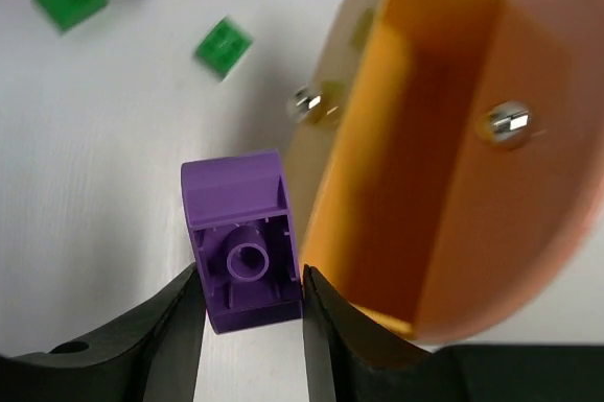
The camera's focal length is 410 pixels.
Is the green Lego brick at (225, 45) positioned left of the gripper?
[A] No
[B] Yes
B
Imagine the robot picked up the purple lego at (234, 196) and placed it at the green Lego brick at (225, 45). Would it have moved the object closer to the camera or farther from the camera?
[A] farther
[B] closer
A
